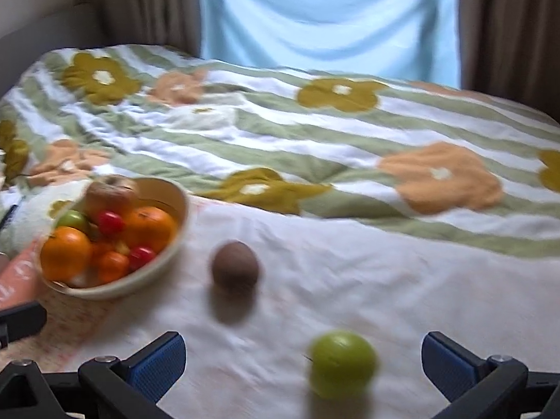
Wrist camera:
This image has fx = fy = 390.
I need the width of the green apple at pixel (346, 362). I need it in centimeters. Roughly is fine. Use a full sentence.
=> The estimated width of the green apple at pixel (346, 362) is 5 cm.
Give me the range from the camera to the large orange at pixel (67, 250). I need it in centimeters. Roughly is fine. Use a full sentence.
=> The large orange at pixel (67, 250) has a depth from the camera of 33 cm.
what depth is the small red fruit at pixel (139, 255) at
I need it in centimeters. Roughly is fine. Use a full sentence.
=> The z-distance from the camera to the small red fruit at pixel (139, 255) is 36 cm.
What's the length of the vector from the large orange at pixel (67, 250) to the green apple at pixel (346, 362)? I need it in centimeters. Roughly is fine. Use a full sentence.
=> The distance separating the large orange at pixel (67, 250) and the green apple at pixel (346, 362) is roughly 28 cm.
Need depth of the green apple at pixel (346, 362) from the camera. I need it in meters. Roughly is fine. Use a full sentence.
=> In this image, the depth of the green apple at pixel (346, 362) is roughly 0.26 m.
